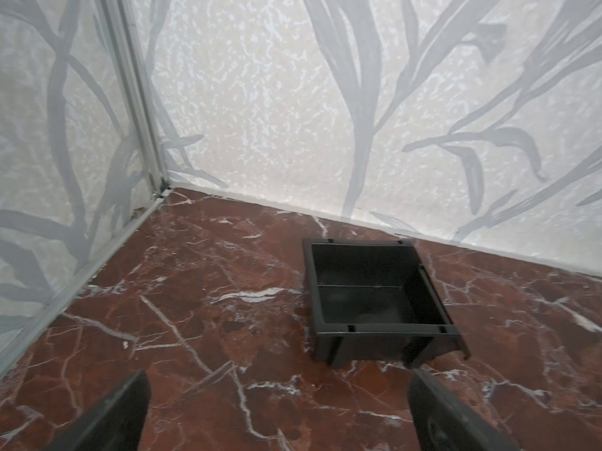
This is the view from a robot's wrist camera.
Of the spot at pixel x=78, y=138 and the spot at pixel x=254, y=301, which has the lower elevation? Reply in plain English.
The one that's lower is the spot at pixel x=254, y=301.
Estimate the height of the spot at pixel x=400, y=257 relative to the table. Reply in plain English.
Relative to the table, the height of the spot at pixel x=400, y=257 is 0.058 m.
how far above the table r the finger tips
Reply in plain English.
To bring its tips level with the table, the hand must descend 0.202 m.
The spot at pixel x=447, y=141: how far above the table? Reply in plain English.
Measured up from the table, the spot at pixel x=447, y=141 is at 0.144 m.
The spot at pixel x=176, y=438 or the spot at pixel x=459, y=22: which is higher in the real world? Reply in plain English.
Of the spot at pixel x=176, y=438 and the spot at pixel x=459, y=22, the spot at pixel x=459, y=22 is higher.
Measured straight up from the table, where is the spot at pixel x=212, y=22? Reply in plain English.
Relative to the table, the height of the spot at pixel x=212, y=22 is 0.248 m.
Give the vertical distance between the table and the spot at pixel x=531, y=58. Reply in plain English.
Measured up from the table, the spot at pixel x=531, y=58 is at 0.252 m.
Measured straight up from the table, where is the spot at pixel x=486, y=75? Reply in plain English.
Measured up from the table, the spot at pixel x=486, y=75 is at 0.229 m.
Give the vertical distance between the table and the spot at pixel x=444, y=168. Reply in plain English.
The spot at pixel x=444, y=168 is 0.105 m above the table.
